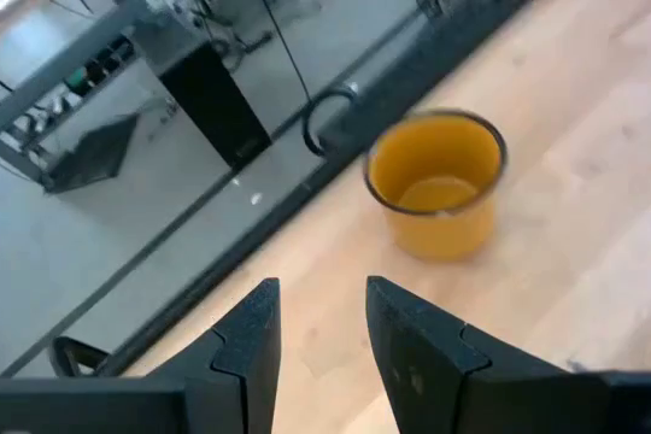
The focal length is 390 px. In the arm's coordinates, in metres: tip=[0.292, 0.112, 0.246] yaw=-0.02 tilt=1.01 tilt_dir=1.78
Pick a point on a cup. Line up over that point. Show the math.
Cup: pixel (434, 164)
Where the gripper would land: (409, 426)
Offset right in the picture ≈ 0.069 m
Offset up in the picture ≈ 0.222 m
Picture right, in the arm's axes = (cos(yaw), sin(yaw)) = (cos(-0.02), sin(-0.02)) = (1.000, -0.020)
Picture up, in the arm's axes = (-sin(yaw), cos(yaw)) = (0.020, 1.000)
Move = offset right · picture right + offset up · picture up = 0.069 · (1.000, -0.020) + 0.222 · (0.020, 1.000) = (0.073, 0.221) m
Goal = tip + move = (0.292, 0.112) + (0.073, 0.221) = (0.365, 0.333) m
Distance to move = √(0.073² + 0.221²) = 0.233 m
Lined up to begin with (within 0.02 m)? 0.233 ≥ 0.02, so no
